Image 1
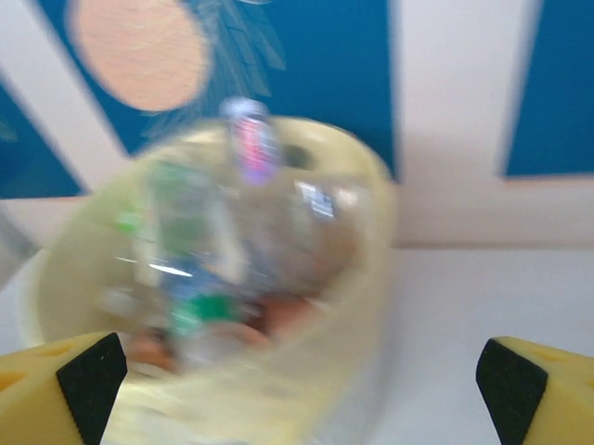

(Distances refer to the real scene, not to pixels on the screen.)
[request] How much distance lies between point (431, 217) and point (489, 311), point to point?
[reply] 15.1 cm.
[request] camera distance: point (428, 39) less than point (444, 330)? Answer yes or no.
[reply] Yes.
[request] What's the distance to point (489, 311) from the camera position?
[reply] 47.5 cm.
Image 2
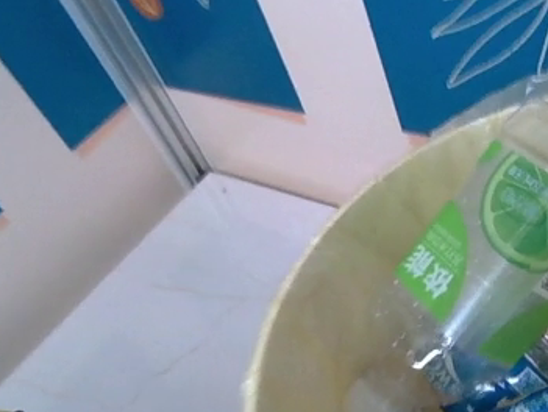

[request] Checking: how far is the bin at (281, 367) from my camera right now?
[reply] 24.0 cm.
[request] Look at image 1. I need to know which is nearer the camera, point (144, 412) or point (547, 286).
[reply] Point (144, 412).
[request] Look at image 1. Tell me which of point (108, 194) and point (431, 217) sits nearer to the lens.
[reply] Point (108, 194).
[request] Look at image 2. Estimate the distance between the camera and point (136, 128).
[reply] 84.5 cm.
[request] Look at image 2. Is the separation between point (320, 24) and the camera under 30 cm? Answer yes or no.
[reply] No.
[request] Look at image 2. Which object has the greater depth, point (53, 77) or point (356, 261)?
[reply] Point (53, 77).
